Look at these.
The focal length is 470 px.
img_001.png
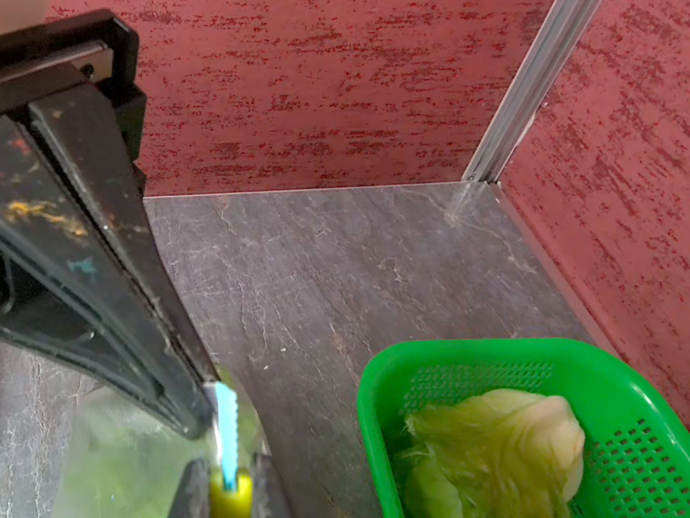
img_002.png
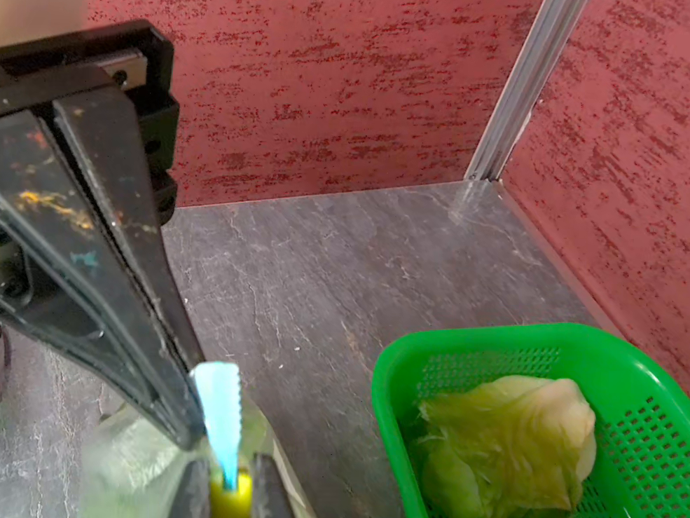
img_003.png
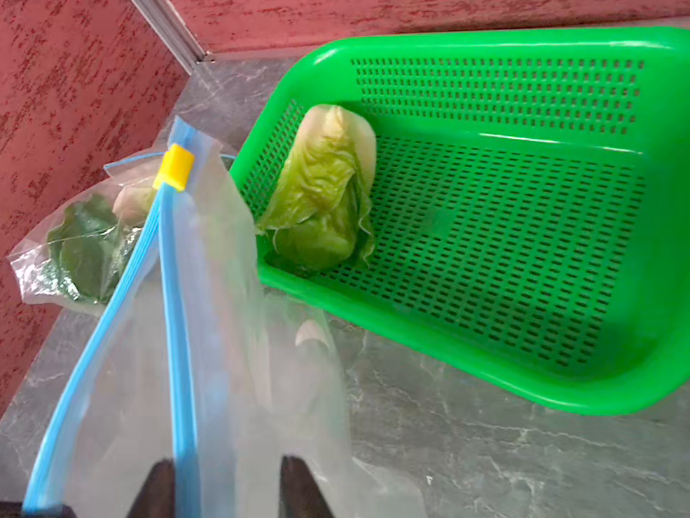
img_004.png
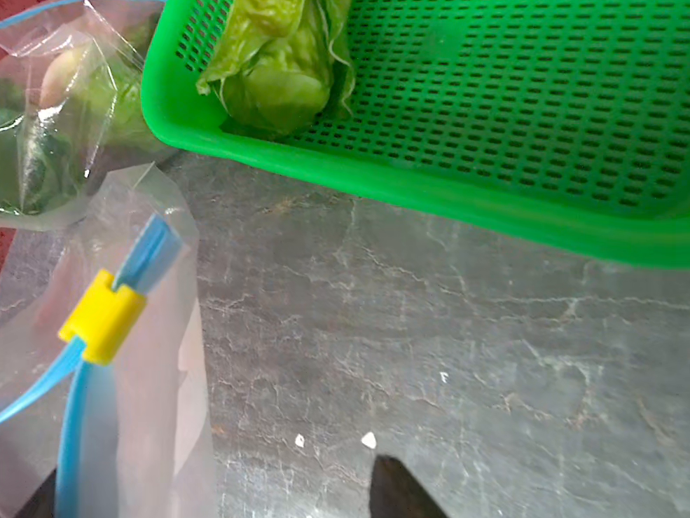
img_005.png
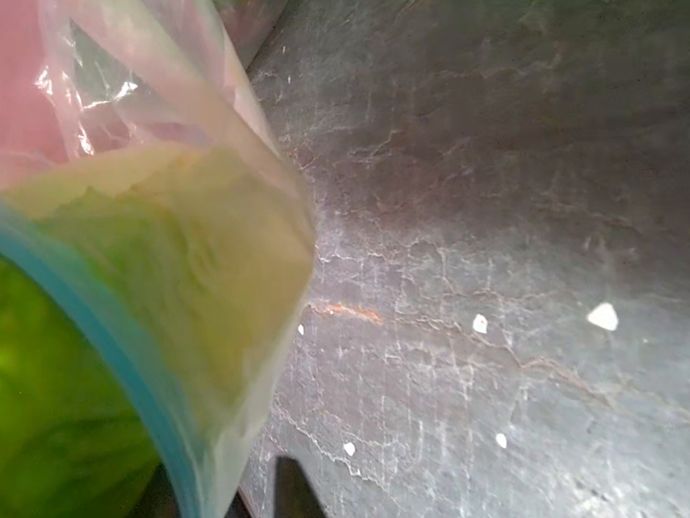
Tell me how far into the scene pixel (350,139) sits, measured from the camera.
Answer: 308 mm
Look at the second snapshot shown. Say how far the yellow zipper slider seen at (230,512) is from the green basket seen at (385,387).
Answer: 360 mm
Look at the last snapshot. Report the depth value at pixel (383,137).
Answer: 285 mm
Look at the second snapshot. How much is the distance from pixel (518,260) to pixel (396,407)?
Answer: 334 mm
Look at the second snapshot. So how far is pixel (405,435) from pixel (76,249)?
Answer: 412 mm
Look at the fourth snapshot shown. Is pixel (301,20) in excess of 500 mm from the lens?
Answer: no
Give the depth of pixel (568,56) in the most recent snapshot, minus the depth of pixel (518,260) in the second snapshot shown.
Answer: -512 mm
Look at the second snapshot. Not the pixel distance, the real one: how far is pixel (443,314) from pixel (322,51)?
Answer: 342 mm
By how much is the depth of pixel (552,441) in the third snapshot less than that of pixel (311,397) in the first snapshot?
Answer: 108 mm
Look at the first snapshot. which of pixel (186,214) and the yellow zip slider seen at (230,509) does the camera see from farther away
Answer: pixel (186,214)
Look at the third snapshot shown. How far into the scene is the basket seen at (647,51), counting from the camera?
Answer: 397 mm
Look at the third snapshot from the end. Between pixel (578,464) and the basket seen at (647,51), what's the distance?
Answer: 276 mm
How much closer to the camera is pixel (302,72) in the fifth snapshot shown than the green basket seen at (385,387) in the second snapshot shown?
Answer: 80 mm
